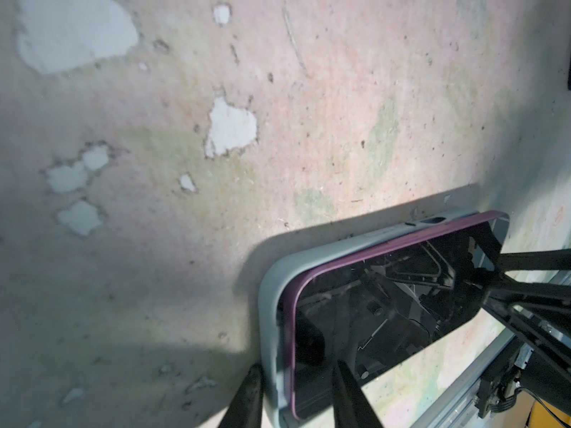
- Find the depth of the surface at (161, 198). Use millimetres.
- 65 millimetres
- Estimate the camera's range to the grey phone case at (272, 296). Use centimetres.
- 7.9 centimetres
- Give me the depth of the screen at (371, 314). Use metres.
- 0.097 metres
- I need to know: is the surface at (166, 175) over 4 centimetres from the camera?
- yes
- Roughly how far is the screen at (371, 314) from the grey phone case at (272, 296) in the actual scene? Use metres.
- 0.047 metres
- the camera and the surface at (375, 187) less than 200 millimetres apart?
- yes
